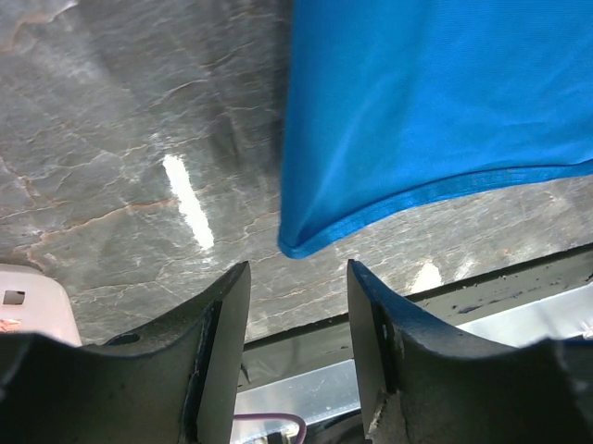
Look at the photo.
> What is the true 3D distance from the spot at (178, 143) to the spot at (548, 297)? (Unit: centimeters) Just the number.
50.9
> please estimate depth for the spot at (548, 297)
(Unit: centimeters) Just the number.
46.4
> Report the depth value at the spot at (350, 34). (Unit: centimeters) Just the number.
10.4
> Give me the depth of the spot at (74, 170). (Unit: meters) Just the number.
0.125
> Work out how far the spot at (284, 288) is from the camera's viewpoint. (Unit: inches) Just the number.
9.5
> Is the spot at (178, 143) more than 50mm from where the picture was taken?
yes
